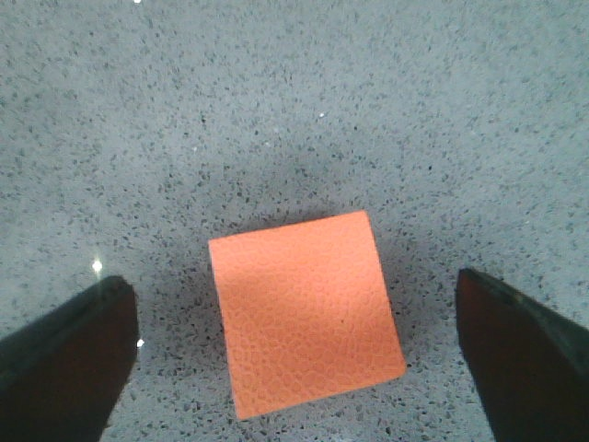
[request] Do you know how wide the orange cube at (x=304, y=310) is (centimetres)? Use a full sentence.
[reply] To fit around the orange cube at (x=304, y=310), the fingers should spread 5.7 cm.
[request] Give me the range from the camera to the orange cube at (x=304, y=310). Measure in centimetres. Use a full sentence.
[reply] In camera coordinates, the orange cube at (x=304, y=310) has a depth of 15.4 cm.
